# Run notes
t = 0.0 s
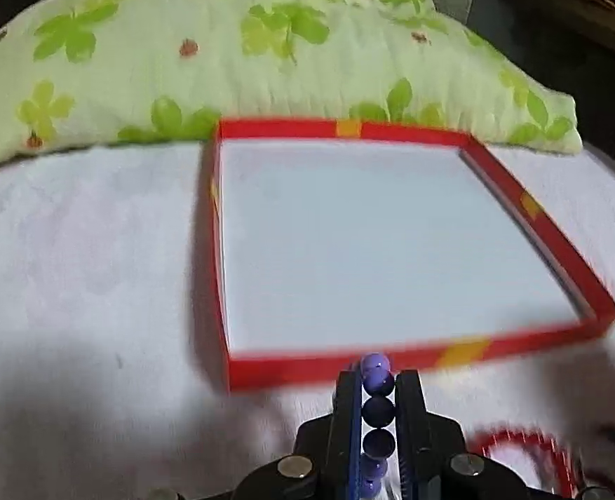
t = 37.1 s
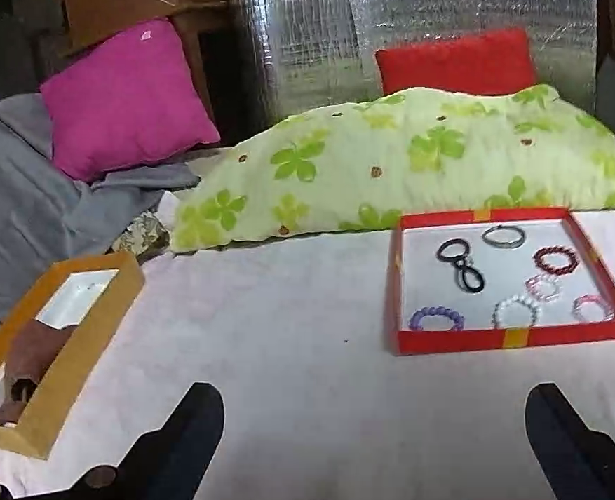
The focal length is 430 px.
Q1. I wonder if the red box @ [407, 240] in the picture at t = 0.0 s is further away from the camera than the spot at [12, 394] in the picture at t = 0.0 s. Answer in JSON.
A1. {"value": true}

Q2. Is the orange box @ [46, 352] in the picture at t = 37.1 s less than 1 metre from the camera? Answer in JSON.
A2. {"value": true}

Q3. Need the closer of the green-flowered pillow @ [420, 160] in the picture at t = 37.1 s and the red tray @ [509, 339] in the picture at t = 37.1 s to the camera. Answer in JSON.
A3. {"value": "red tray"}

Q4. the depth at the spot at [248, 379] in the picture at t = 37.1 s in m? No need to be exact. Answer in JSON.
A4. {"value_m": 0.46}

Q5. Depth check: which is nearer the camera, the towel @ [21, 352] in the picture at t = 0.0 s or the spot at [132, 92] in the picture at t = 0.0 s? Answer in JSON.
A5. {"value": "towel @ [21, 352] in the picture at t = 0.0 s"}

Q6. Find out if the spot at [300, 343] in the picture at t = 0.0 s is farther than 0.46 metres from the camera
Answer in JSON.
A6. {"value": false}

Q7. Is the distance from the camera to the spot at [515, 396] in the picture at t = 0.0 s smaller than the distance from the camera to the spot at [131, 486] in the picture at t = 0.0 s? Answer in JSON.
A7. {"value": false}

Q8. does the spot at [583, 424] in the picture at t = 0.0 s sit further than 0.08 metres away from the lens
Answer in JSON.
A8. {"value": true}

